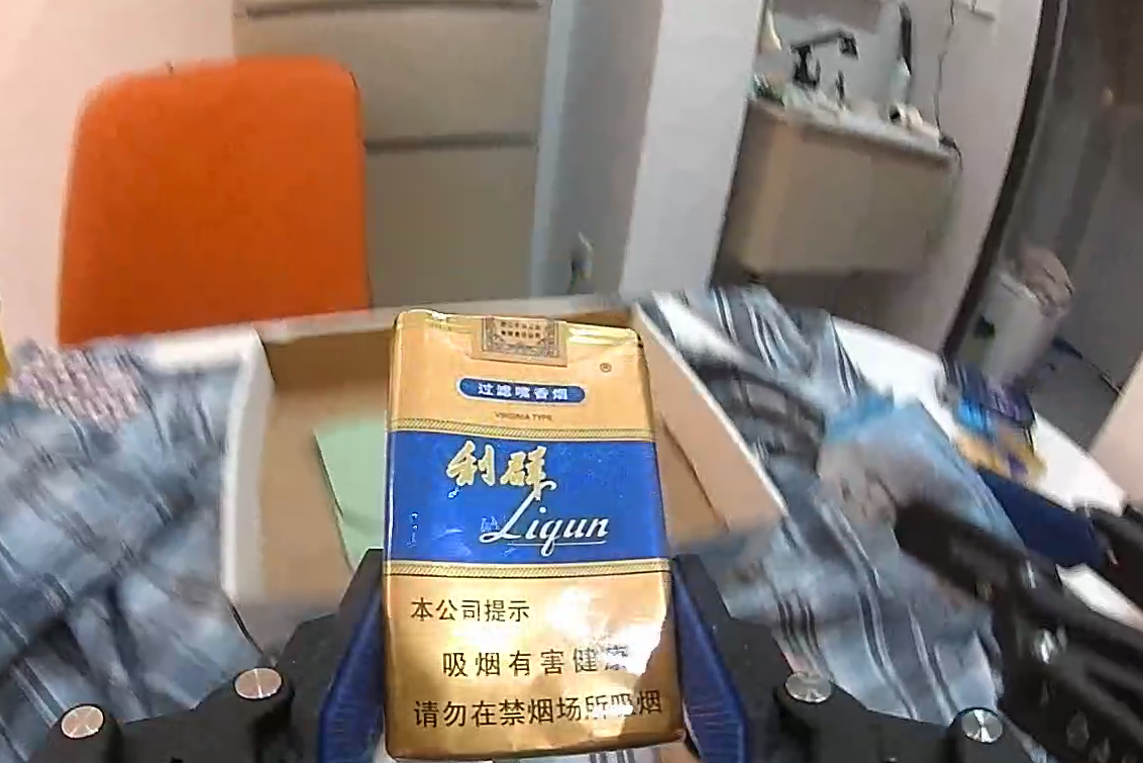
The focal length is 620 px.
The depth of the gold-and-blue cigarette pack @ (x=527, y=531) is 105 millimetres.
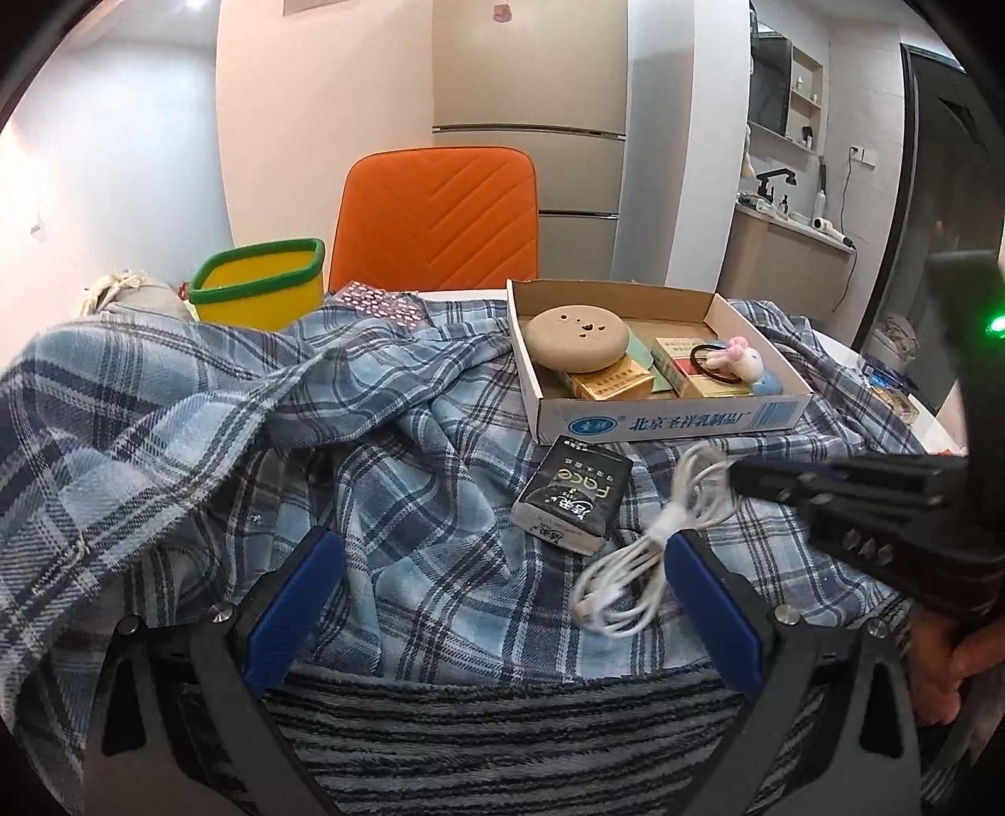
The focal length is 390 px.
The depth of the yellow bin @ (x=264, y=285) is 268 millimetres.
